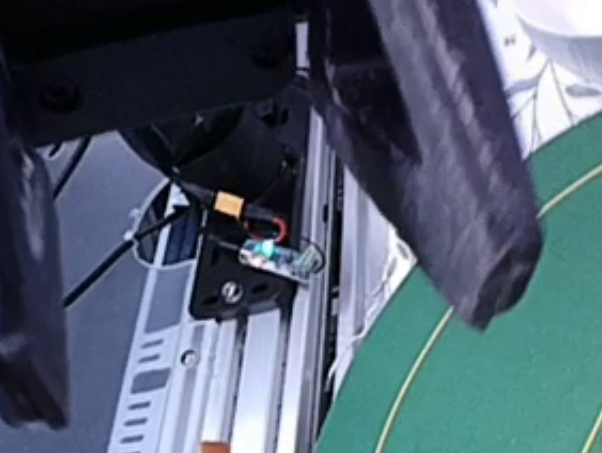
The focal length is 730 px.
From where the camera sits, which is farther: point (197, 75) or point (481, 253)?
point (197, 75)

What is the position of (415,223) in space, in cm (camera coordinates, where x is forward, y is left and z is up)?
(9.1, -1.4, 0.0)

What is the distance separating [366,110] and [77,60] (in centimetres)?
4.9

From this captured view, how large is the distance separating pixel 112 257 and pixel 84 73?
1.356ft

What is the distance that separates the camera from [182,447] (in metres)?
0.385

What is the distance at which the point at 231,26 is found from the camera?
0.405ft

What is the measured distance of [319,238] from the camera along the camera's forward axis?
0.432 meters

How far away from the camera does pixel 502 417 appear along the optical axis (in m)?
0.308

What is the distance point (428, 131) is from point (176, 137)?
344 mm

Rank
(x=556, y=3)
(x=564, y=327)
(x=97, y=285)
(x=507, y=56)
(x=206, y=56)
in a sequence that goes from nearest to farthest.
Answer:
(x=206, y=56), (x=564, y=327), (x=556, y=3), (x=507, y=56), (x=97, y=285)

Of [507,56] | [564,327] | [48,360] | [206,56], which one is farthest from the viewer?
[507,56]

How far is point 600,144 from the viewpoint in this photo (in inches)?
14.54

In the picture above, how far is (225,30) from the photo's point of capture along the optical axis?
124mm

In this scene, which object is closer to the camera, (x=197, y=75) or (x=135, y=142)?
(x=197, y=75)

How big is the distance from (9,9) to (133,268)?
409mm

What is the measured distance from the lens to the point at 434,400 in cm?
33.1

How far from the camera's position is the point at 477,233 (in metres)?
0.072

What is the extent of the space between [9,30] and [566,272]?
0.291 m

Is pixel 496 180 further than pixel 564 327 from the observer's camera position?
No

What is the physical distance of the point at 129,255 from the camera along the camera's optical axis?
1.695 ft

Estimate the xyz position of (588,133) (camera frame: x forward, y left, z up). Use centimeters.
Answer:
(37.9, -15.9, 5.1)

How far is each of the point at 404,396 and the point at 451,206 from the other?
277 millimetres

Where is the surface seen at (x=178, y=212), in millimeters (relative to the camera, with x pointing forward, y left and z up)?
(515, 88, 10)
